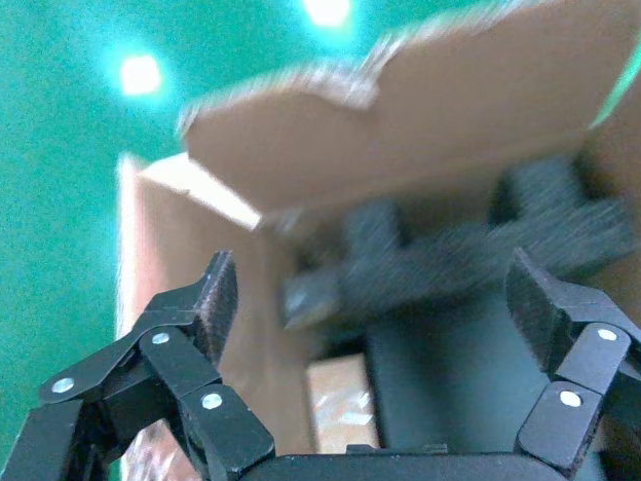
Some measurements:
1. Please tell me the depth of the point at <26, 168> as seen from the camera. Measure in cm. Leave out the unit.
51.7
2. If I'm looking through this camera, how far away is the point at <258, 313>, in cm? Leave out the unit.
33.5
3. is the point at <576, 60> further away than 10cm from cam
Yes.
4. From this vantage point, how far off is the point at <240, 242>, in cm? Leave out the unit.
34.2
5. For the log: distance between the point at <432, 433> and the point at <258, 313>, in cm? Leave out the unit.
17.6
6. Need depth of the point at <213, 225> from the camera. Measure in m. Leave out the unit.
0.319
